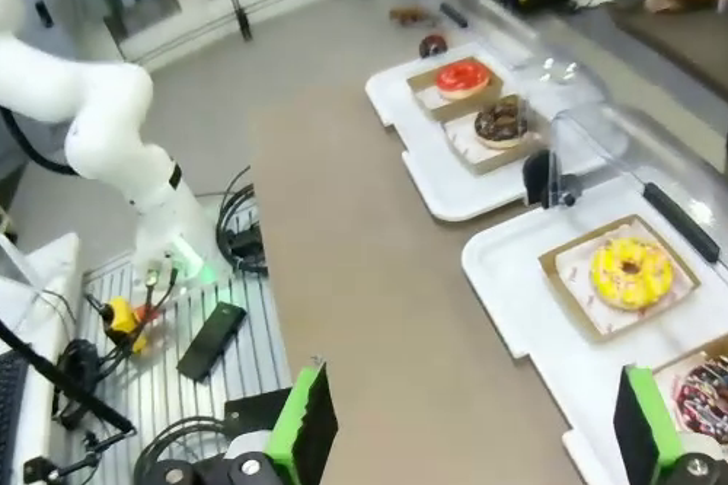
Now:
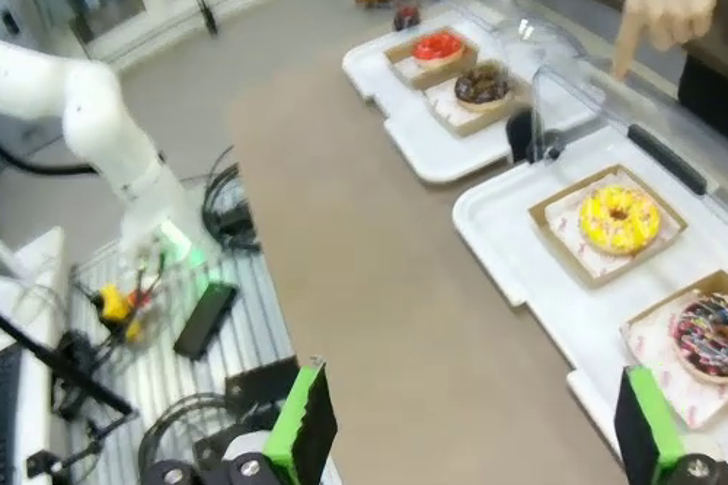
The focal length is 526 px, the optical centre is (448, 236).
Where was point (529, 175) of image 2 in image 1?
[542, 220]
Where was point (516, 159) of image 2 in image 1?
[531, 202]
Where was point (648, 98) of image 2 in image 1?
[672, 152]
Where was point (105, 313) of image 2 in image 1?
[112, 326]
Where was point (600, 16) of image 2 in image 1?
[635, 51]
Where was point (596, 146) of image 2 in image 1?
[613, 194]
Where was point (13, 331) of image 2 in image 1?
[13, 340]
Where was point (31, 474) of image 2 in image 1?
[27, 480]
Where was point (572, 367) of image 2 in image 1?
[570, 426]
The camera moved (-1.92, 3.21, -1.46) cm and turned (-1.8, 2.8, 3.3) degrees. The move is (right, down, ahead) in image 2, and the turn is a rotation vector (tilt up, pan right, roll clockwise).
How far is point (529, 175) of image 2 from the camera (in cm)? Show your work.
Match in image 1: (542, 220)
Lens distortion: small
With the camera's turn undone = (542, 220) rotated by (1.8, -2.8, -3.3) degrees = (514, 199)
Shift in y = 199 − 175 = 24 px
Pixels from centre = 199 − 236 = -37 px
Depth = (focal length × move down − pixels from centre × move ahead) ÷ shift = (526 × 3.21 − (-37) × (-1.46)) ÷ 24 = (1688.46 − 54.02) ÷ 24 = 1634.44 ÷ 24 = 68.1 cm
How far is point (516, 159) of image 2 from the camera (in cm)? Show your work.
Match in image 1: (531, 202)
Lens distortion: small
With the camera's turn undone = (531, 202) rotated by (1.8, -2.8, -3.3) degrees = (502, 182)
Shift in y = 182 − 159 = 23 px
Pixels from centre = 182 − 236 = -54 px
Depth = (focal length × move down − pixels from centre × move ahead) ÷ shift = (526 × 3.21 − (-54) × (-1.46)) ÷ 23 = (1688.46 − 78.84) ÷ 23 = 1609.62 ÷ 23 = 70.0 cm
